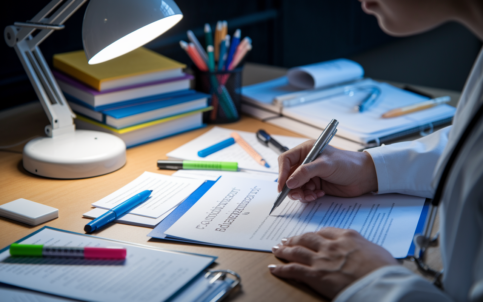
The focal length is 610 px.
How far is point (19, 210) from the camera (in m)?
0.683
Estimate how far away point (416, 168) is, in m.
0.737
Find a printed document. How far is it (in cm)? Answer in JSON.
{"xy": [294, 218], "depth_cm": 68.2}
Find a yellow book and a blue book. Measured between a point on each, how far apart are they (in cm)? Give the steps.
Yellow book: pixel (119, 68), depth ≈ 90.7 cm
Blue book: pixel (143, 110), depth ≈ 87.0 cm
Gap across the image ≈ 7.6 cm
Depth gap = 90.7 − 87.0 = 3.7 cm
Distance = √(gap across the image² + depth gap²) = √(7.6² + 3.7²) = 8.5 cm
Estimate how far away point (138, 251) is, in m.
0.621
